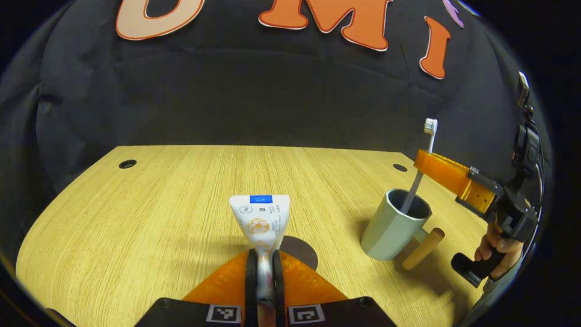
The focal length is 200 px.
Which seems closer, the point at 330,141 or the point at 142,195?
the point at 142,195

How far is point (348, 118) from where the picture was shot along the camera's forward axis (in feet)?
1.94

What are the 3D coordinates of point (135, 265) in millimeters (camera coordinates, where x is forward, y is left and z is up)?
(174, 222, -172)

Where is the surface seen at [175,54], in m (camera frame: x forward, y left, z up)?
(0.348, 0.276, 0.322)

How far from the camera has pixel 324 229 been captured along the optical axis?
33.3 centimetres

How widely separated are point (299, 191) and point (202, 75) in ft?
1.34

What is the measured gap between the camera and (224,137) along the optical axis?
54.6 centimetres

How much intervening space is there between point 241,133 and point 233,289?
0.52m

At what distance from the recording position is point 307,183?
0.46 metres

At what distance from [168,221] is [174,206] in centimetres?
4.2

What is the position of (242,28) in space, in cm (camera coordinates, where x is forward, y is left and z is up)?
(35.0, 9.9, 37.7)

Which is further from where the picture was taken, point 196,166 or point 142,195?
point 196,166

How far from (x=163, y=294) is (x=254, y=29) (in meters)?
0.61

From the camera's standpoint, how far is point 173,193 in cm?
34.3

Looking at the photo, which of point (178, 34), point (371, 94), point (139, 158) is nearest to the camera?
point (178, 34)

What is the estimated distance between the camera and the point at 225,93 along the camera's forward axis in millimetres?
458

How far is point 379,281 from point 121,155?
72.8cm

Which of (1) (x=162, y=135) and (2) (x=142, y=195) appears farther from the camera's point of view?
(1) (x=162, y=135)

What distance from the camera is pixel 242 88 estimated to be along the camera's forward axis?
1.514 ft

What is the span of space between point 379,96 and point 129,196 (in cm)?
76.7

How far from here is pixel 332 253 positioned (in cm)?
28.0

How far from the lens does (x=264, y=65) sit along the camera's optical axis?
43.2 centimetres

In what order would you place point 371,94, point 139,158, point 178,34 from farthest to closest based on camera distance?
point 371,94, point 139,158, point 178,34
